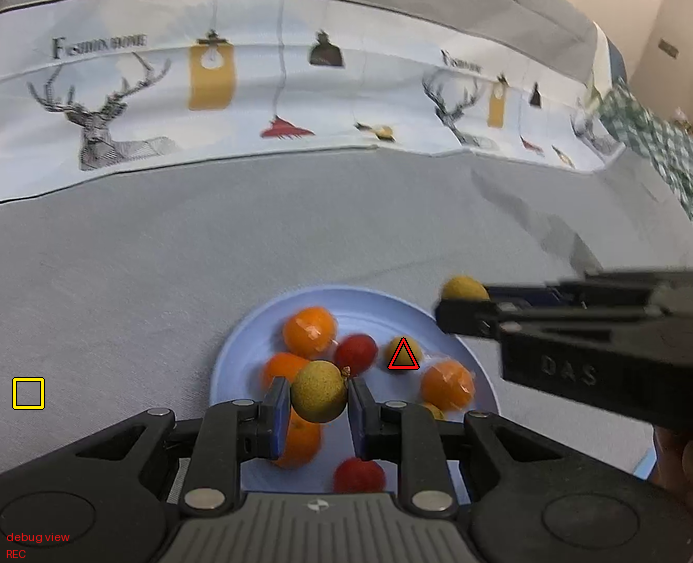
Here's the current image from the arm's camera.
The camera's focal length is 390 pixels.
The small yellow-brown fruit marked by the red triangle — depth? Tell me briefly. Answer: Looks like 28.3 cm.
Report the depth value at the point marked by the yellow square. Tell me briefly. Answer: 18.6 cm from the camera.
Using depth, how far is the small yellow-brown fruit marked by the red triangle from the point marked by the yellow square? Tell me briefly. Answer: roughly 27.1 cm
